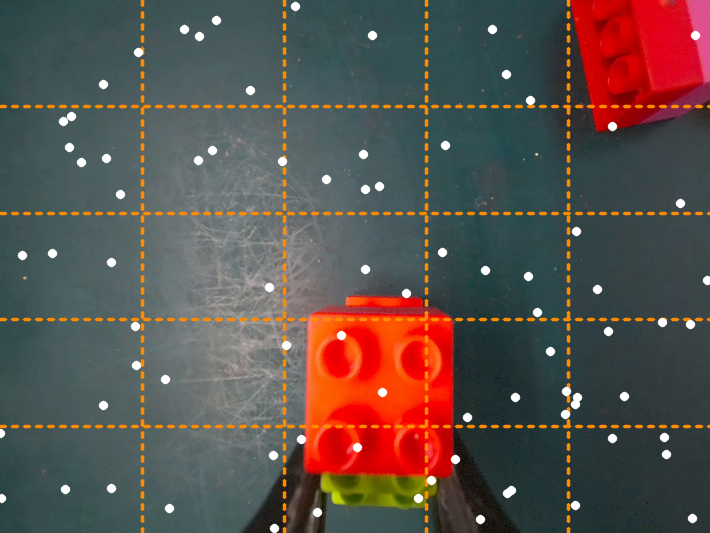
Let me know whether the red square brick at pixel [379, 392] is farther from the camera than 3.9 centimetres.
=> yep
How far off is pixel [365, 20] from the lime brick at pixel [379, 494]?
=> 18.5 centimetres
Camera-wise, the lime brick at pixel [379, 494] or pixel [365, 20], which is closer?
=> the lime brick at pixel [379, 494]
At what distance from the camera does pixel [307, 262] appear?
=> 14.7 centimetres
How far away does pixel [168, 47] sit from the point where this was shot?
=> 15.8 centimetres
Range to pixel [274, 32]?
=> 15.3 centimetres
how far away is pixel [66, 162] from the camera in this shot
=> 16.1 centimetres
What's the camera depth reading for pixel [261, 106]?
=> 15.2 centimetres
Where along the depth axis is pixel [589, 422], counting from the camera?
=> 13.2 centimetres
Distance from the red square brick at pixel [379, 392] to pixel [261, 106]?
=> 14.2 centimetres
